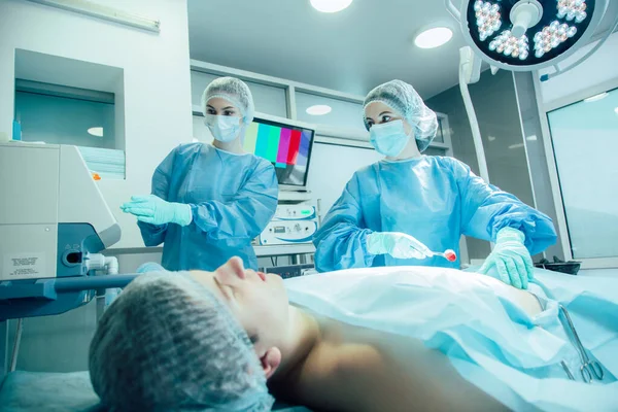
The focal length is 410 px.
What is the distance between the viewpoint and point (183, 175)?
185 centimetres

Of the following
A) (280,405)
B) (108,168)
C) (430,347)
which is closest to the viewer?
(430,347)

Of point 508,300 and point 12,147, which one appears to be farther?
point 12,147

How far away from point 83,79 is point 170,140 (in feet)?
1.90

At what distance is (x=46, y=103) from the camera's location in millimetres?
2262

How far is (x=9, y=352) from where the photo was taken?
195 centimetres

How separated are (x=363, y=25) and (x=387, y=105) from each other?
4.97 ft

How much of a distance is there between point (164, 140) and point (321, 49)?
64.2 inches

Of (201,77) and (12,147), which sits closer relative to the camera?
(12,147)

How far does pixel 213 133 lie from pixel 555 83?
307 centimetres

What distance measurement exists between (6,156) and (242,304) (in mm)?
849

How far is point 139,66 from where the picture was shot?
2184 millimetres

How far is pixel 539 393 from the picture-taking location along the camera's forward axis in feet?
2.15

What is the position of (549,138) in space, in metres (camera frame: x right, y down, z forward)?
(2.07, -0.58, 3.49)

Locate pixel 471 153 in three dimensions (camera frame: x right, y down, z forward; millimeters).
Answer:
(1623, -520, 4059)

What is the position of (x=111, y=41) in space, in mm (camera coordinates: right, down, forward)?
(-1032, -860, 2123)

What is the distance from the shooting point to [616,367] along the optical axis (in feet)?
2.97

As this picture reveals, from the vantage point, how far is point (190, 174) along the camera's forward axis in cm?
181

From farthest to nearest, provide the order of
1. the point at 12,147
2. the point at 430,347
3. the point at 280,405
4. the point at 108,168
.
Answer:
the point at 108,168
the point at 12,147
the point at 280,405
the point at 430,347

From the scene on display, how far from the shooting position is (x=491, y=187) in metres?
1.57

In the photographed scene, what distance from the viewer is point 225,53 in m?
3.23

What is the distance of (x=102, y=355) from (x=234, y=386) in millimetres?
216

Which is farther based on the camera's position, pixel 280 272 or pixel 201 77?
pixel 201 77
